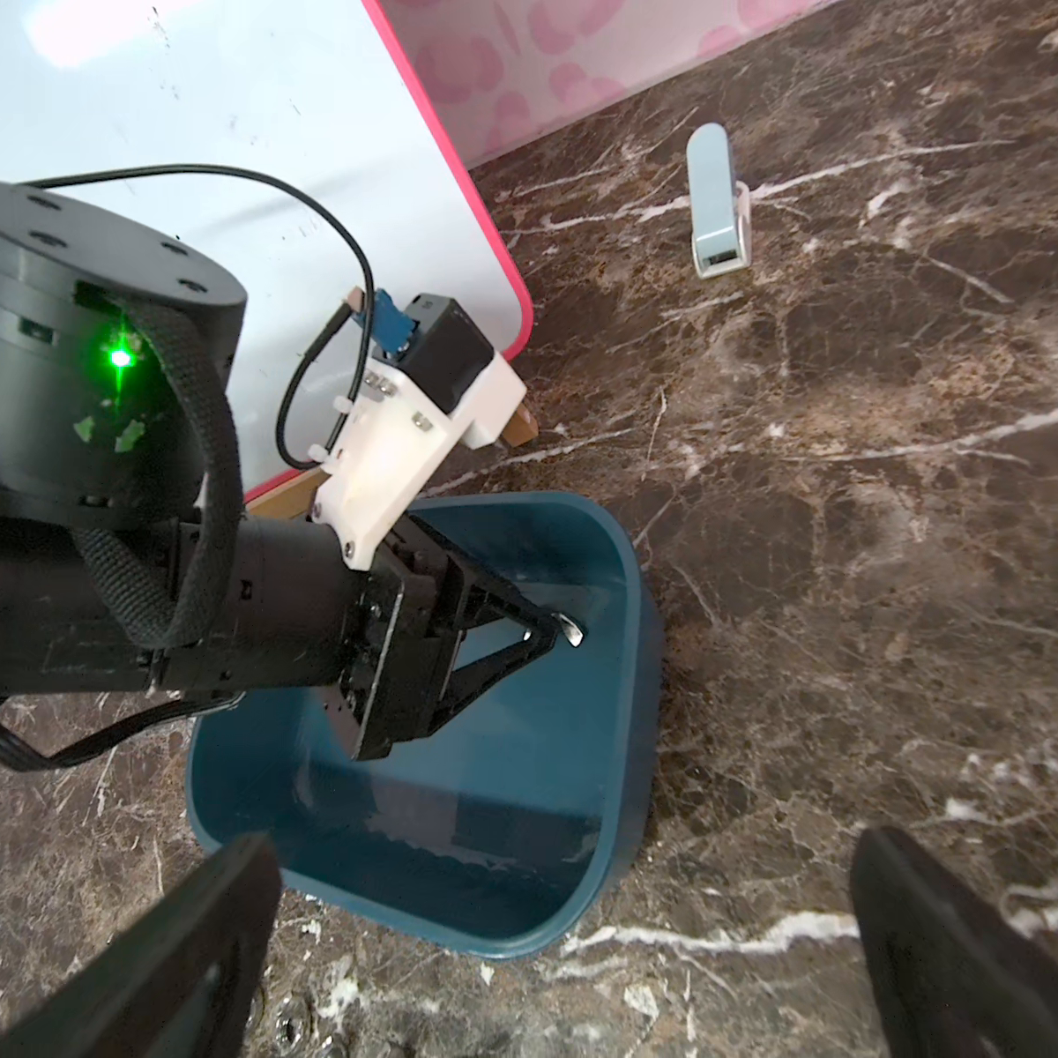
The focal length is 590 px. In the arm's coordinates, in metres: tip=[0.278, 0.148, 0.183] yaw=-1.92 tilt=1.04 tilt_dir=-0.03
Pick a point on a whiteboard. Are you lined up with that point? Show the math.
Whiteboard: at (16, 90)
Where the gripper would land, going straight down: (764, 875)
Offset right in the image ≈ -0.240 m
Offset up in the image ≈ 0.290 m
Image right, in the arm's axes = (cos(yaw), sin(yaw)) = (cos(-1.92), sin(-1.92)) = (-0.342, -0.940)
Image up, in the arm's axes = (-sin(yaw), cos(yaw)) = (0.940, -0.342)
Move = offset right · image right + offset up · image up = -0.240 · (-0.342, -0.940) + 0.290 · (0.940, -0.342) = (0.355, 0.126) m
New position = tip + move = (0.278, 0.148) + (0.355, 0.126) = (0.633, 0.274) m
Distance to move = √(0.355² + 0.126²) = 0.377 m
Lined up (within 0.02 m)? 0.377 ≥ 0.02, so no
